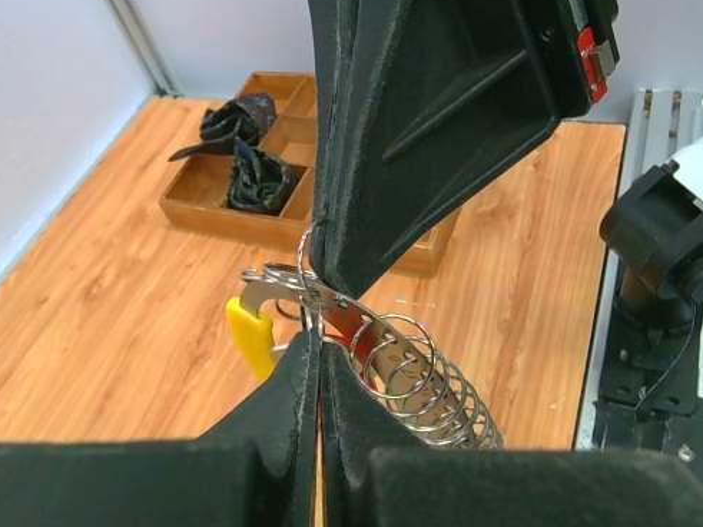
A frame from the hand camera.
What is the distance between the camera and pixel (x=146, y=163)?
31.9 inches.

Of pixel (x=102, y=238) and pixel (x=123, y=82), which sits deeper in the scene?
Pixel (x=123, y=82).

Pixel (x=10, y=106) from pixel (x=102, y=238), distance?
8.5 inches.

Of pixel (x=645, y=307) and pixel (x=10, y=106), which lies nearer to the camera?
Pixel (x=645, y=307).

Give the depth of pixel (x=438, y=161) relative to the camera.
6.2 inches.

Distance from camera to pixel (x=59, y=427): does it exceed 40 inches?
No.

What's the distance between pixel (x=59, y=427) and pixel (x=645, y=307)?
22.5 inches.

